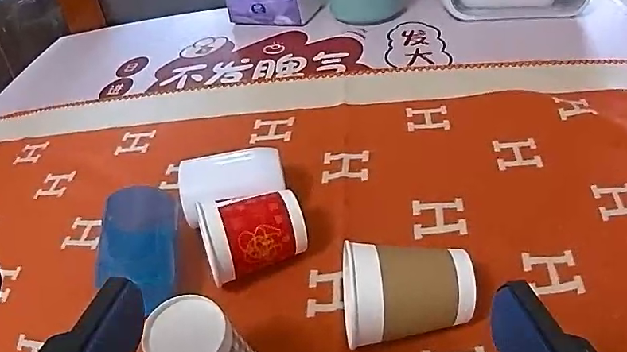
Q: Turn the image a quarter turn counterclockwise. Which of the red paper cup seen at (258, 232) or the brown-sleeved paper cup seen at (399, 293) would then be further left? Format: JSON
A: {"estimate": "the red paper cup"}
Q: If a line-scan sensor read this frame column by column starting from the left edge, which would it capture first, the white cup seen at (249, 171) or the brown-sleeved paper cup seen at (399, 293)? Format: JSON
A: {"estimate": "the white cup"}
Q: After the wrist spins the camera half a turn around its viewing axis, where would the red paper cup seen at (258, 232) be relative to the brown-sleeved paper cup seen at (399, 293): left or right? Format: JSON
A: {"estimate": "right"}
